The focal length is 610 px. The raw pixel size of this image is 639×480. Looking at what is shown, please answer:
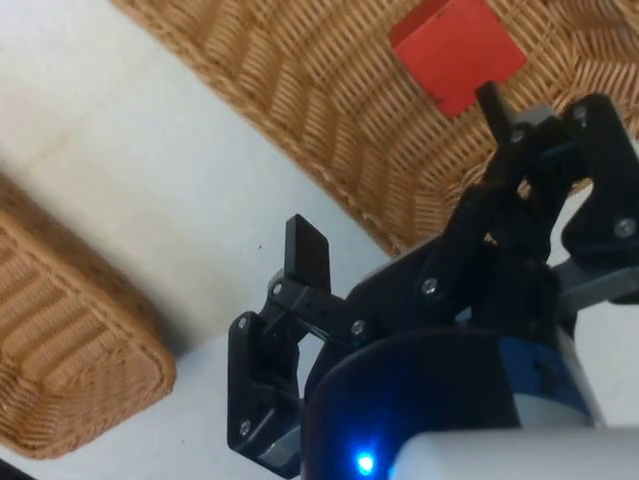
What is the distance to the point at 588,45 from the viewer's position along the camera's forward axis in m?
0.356

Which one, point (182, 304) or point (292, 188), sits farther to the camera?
point (182, 304)

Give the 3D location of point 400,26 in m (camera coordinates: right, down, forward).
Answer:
(0.044, -0.125, 0.341)

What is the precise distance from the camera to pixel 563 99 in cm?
37.9

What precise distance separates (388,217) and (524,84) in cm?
11.5

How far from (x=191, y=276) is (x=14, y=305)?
0.152 m

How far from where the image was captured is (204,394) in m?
0.567

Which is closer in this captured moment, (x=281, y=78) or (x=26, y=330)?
(x=281, y=78)

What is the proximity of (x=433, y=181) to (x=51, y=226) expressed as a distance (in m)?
0.285

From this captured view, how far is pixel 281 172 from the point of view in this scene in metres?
0.433

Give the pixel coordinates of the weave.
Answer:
(300, 111)

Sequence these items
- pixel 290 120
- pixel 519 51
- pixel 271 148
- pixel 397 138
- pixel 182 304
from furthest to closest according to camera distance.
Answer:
pixel 182 304 > pixel 271 148 > pixel 397 138 > pixel 290 120 > pixel 519 51

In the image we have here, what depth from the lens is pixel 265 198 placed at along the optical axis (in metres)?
0.446

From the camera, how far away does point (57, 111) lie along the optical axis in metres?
0.419

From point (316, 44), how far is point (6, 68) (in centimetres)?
20.8

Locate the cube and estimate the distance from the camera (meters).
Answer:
(457,52), 0.312 meters

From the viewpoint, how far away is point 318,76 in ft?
1.250

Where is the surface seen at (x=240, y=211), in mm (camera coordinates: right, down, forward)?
(-61, -29, 454)

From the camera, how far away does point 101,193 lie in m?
0.454
